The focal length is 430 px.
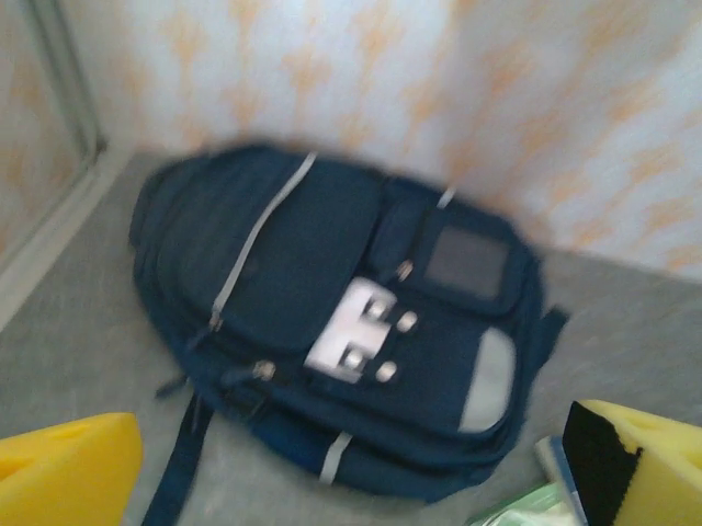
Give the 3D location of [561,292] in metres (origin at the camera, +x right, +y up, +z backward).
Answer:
(0.290, -0.038, -0.578)

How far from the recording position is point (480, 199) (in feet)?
1.954

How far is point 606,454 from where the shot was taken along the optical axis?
8.0 centimetres

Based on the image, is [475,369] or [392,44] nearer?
[475,369]

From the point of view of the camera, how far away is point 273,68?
50.0 centimetres

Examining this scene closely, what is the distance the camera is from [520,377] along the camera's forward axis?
1.341 ft

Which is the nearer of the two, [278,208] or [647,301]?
[278,208]

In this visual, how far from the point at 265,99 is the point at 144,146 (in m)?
0.202

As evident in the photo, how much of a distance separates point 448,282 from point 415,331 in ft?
0.241

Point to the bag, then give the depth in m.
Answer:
[330,297], 0.441 m

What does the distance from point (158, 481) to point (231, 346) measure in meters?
0.125

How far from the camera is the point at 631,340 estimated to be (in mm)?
550

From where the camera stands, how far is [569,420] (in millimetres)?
92

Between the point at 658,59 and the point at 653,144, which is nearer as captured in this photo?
the point at 658,59

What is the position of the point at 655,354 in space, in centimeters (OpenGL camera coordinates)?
(39.3, -11.5, -54.2)

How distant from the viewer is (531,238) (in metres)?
0.633

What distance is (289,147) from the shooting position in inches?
22.72

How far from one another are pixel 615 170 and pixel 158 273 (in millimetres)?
542
